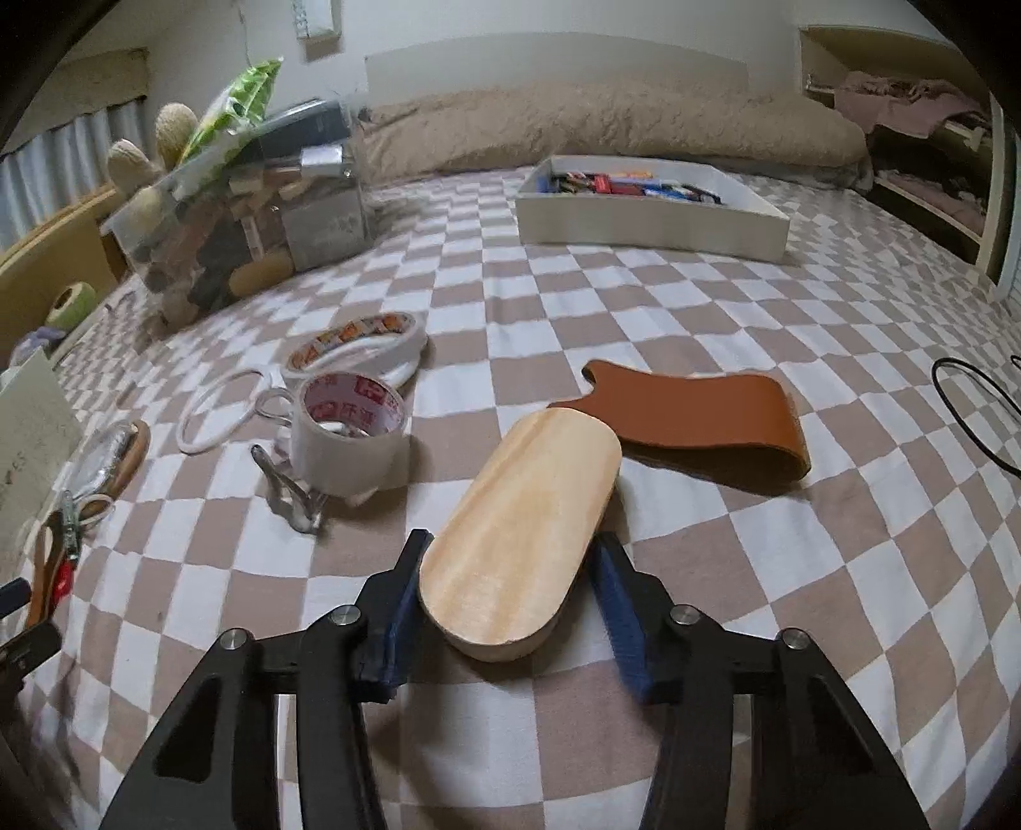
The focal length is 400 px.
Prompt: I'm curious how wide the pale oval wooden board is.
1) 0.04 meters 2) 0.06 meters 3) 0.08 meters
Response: 1)

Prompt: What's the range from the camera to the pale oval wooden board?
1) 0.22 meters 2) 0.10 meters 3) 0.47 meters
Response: 2)

